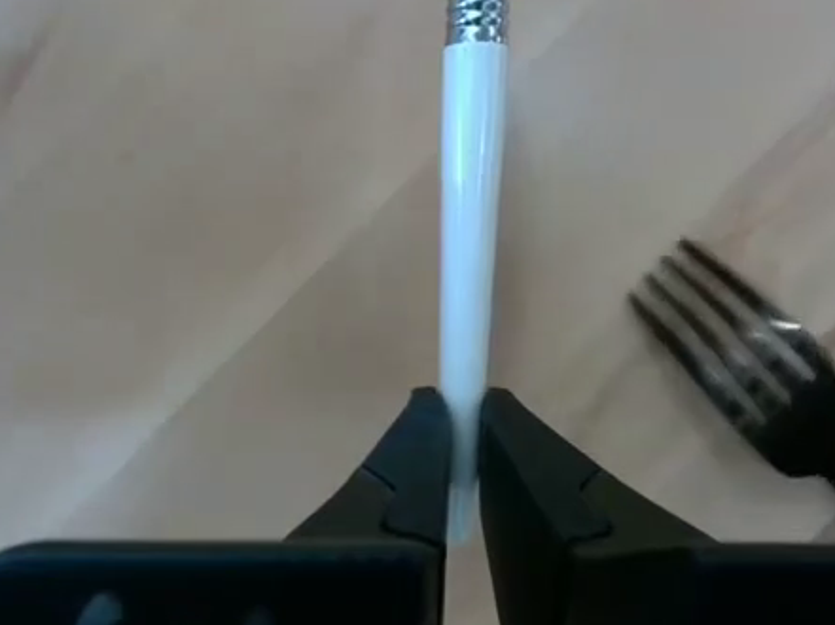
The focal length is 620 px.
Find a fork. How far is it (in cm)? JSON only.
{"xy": [750, 355], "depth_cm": 12.5}
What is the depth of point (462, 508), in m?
0.096
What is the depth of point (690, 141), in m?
0.118
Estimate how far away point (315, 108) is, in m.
0.103
